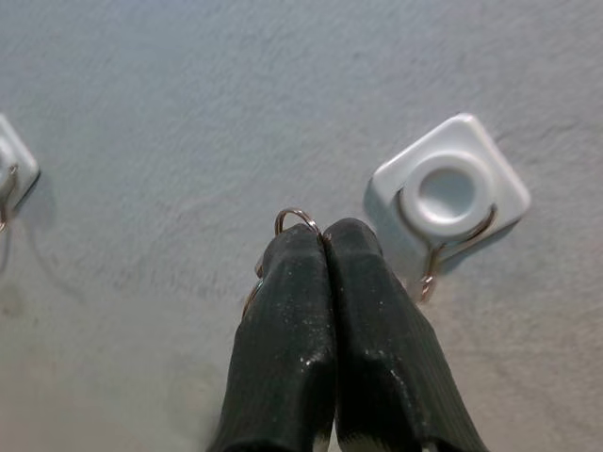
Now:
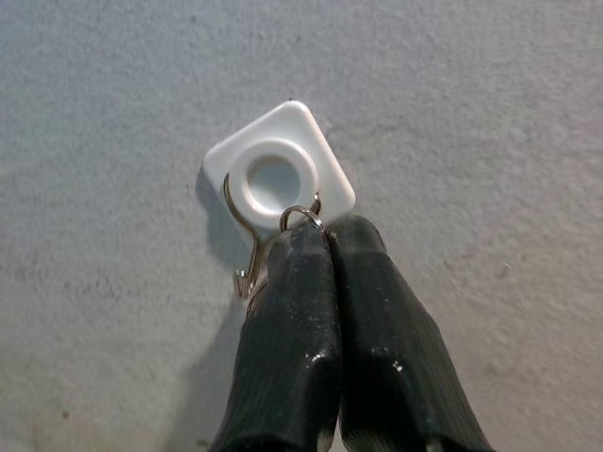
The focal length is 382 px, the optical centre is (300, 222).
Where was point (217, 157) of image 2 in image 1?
[384, 175]
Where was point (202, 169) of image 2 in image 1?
[369, 187]
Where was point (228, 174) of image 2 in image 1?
[399, 190]
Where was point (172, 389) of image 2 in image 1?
hidden
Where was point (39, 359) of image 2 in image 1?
[218, 368]
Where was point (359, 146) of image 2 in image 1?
[531, 149]
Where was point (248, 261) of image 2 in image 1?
[421, 268]
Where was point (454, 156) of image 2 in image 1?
out of view
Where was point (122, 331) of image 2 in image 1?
hidden
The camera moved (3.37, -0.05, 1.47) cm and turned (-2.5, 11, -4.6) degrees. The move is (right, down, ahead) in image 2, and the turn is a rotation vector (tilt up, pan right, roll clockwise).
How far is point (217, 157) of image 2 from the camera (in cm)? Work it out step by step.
In image 1: (384, 175)
Lens distortion: small
With the camera's turn undone = (384, 175) rotated by (2.5, -11, 4.6) degrees = (314, 163)
Shift in x = 314 - 217 = 97 px
Pixels from centre = 314 - 300 = 14 px
Depth = (focal length × move right - pixels from centre × move ahead) / shift = (382 × 3.37 - 14 × 1.47) / 97 = (1287.34 - 20.58) / 97 = 1266.76 / 97 = 13.1 cm
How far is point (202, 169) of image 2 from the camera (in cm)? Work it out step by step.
In image 1: (369, 187)
Lens distortion: small
With the camera's turn undone = (369, 187) rotated by (2.5, -11, 4.6) degrees = (298, 173)
Shift in x = 298 - 202 = 96 px
Pixels from centre = 298 - 300 = -2 px
Depth = (focal length × move right - pixels from centre × move ahead) / shift = (382 × 3.37 - (-2) × 1.47) / 96 = (1287.34 - (-2.94)) / 96 = 1290.28 / 96 = 13.4 cm
